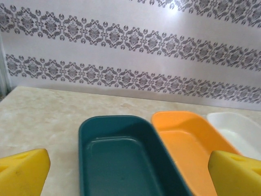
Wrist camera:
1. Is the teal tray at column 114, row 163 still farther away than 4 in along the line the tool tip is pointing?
Yes
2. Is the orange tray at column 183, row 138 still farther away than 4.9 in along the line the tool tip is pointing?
Yes
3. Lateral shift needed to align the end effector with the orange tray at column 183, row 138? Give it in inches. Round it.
Should be 6 in to the right.
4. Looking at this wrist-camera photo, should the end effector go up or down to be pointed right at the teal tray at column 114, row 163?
Down, in its own frame.
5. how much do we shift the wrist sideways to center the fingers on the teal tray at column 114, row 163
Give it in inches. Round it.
Probably 1 in to the left.
